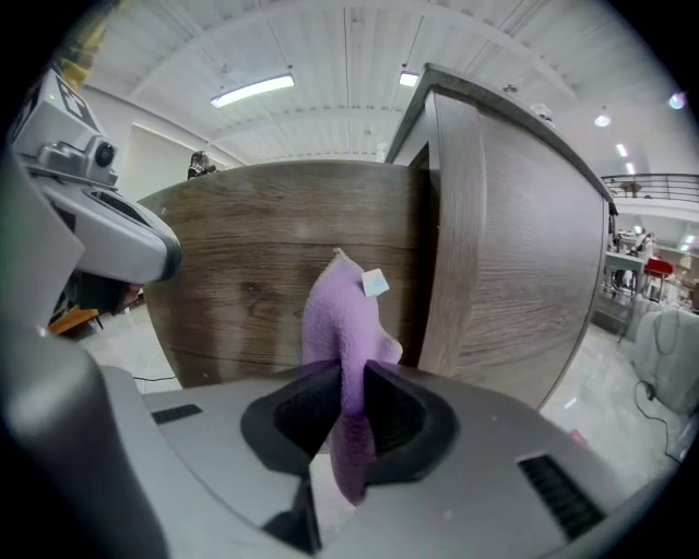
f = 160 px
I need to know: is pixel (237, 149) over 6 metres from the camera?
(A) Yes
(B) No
B
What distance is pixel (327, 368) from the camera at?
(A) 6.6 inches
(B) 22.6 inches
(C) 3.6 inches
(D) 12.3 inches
C
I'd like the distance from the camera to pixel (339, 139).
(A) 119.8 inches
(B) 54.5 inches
A
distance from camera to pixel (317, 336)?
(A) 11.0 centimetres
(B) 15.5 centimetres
A
